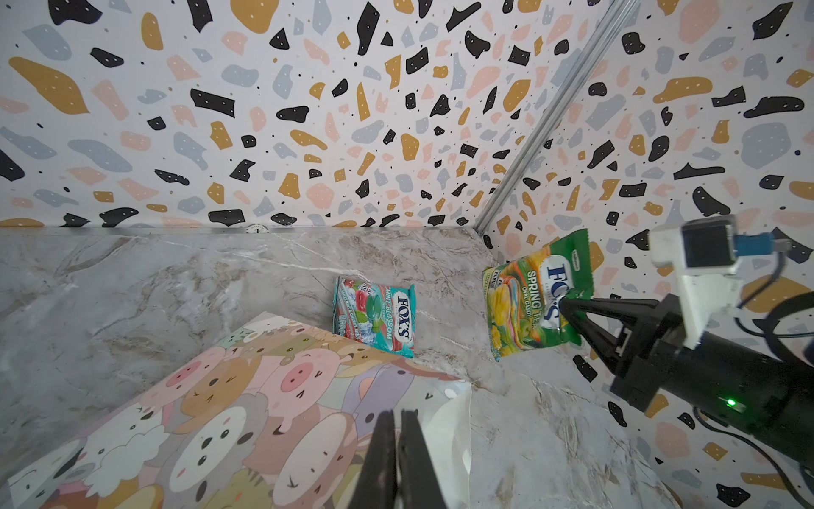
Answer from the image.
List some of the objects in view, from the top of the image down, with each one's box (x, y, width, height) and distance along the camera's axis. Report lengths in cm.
- teal red candy bag: [333, 277, 83, 81], 47.6 cm
- cartoon animal print mat: [8, 313, 463, 196], 18.7 cm

